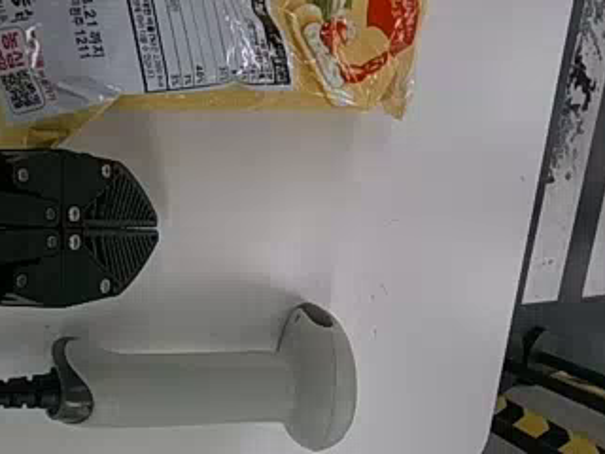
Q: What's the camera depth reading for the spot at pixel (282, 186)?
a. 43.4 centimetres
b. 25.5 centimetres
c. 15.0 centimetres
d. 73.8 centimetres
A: b
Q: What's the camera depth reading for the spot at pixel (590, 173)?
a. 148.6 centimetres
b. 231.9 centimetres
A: b
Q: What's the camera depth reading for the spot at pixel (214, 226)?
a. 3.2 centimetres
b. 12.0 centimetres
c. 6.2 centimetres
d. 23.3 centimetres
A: d
